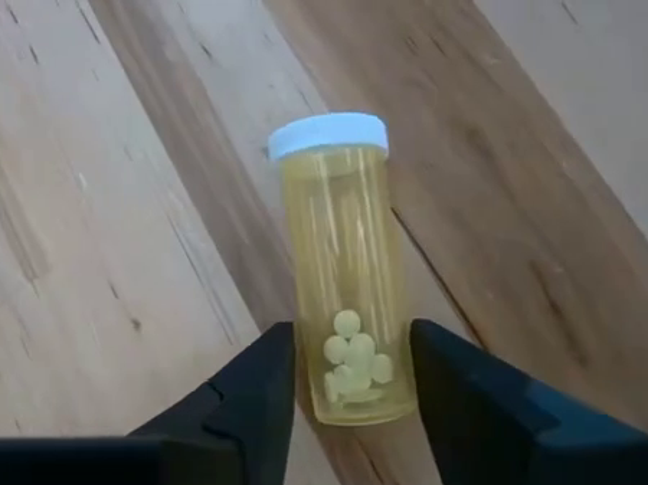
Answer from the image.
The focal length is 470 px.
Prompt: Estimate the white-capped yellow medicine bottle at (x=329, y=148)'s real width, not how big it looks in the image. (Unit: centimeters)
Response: 2.4cm

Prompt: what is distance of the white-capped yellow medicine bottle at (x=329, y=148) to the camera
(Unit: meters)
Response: 0.099m

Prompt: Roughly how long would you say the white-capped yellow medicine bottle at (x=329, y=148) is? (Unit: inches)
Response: 2.6in

